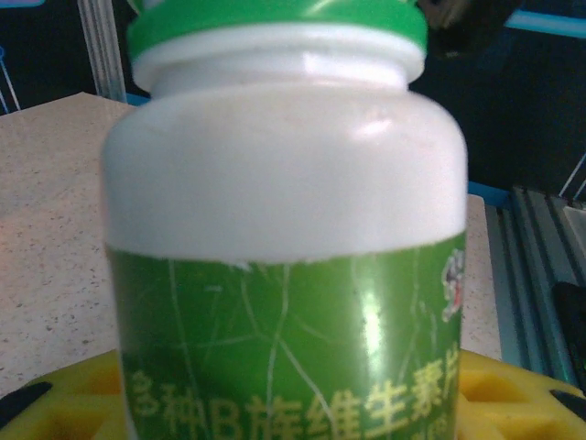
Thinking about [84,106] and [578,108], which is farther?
[84,106]

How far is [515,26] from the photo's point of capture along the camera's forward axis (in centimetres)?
42.3

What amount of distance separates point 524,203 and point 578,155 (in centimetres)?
9.1

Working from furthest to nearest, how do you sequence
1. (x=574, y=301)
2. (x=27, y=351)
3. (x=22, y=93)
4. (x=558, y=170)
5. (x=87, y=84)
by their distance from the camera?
(x=87, y=84) > (x=22, y=93) > (x=558, y=170) > (x=574, y=301) > (x=27, y=351)

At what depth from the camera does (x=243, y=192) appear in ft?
0.14

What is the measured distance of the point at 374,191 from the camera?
0.04m

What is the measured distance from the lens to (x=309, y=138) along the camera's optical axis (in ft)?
0.14

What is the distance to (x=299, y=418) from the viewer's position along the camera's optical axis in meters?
0.04

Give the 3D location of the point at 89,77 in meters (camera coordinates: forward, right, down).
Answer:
(0.655, -0.378, -0.263)

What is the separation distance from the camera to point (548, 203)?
19.41 inches

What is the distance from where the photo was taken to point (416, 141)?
0.05 metres

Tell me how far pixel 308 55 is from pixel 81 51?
0.74m

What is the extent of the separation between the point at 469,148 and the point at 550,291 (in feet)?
0.80

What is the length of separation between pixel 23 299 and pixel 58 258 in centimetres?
4.8

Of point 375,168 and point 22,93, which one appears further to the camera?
point 22,93

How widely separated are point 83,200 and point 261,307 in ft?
1.35

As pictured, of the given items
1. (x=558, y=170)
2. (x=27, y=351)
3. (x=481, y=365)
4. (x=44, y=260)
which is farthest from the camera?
(x=558, y=170)

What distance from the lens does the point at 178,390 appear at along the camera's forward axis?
0.05m

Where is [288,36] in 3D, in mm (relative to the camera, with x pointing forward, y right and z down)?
(45, -1, -23)

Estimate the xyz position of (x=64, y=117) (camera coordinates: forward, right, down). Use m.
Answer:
(0.554, -0.359, -0.160)

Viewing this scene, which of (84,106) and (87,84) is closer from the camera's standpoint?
(84,106)

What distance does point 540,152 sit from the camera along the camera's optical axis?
1.584ft

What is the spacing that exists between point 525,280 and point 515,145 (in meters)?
0.22
